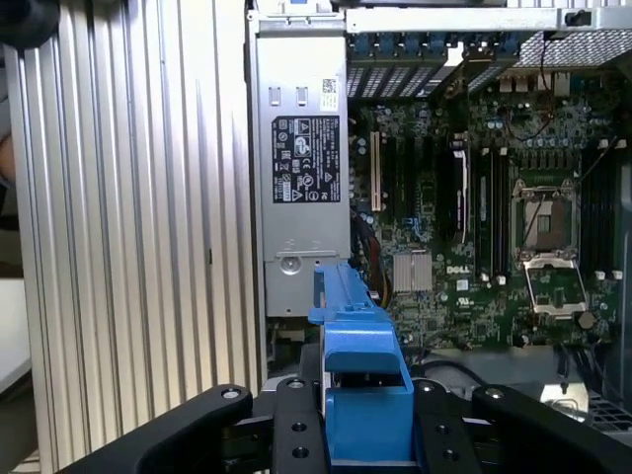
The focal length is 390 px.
| distance from camera to the spot at pixel (x=320, y=131) | 0.292 m |
| measured depth of the spot at pixel (x=102, y=180) | 0.467 m |
| deeper of the spot at pixel (x=610, y=93) and the spot at pixel (x=307, y=357) | the spot at pixel (x=610, y=93) |
| the spot at pixel (x=229, y=197) camera depth | 0.467 m |
| viewer distance to the spot at pixel (x=449, y=449) | 0.084 m |
